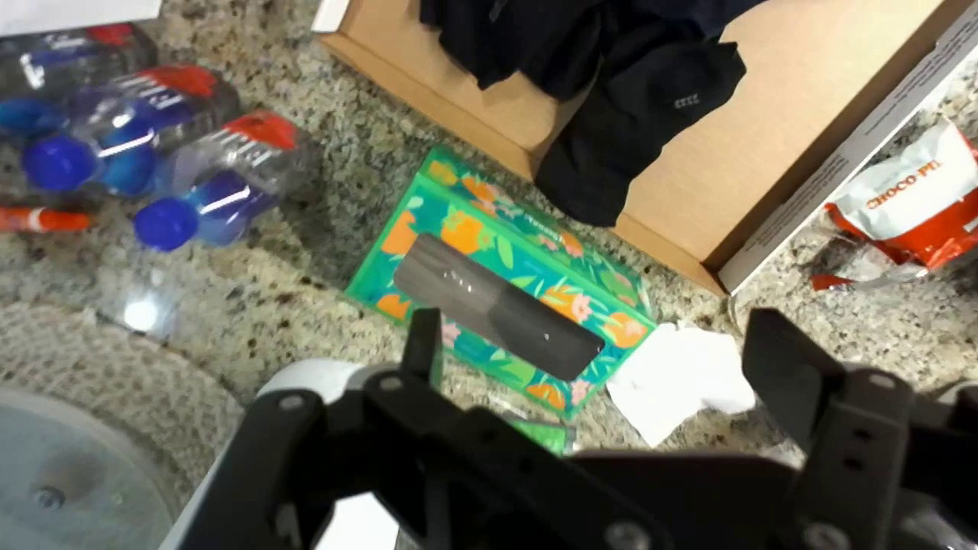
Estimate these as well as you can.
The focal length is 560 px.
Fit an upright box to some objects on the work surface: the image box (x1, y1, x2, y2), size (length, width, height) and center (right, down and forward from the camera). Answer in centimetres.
- plastic water bottle: [22, 65, 240, 196]; [6.2, 5.0, 18.2]; [-23.6, -11.1, 40.0] cm
- plastic water bottle: [134, 111, 311, 251]; [6.7, 5.4, 18.0]; [-18.3, -7.8, 41.4] cm

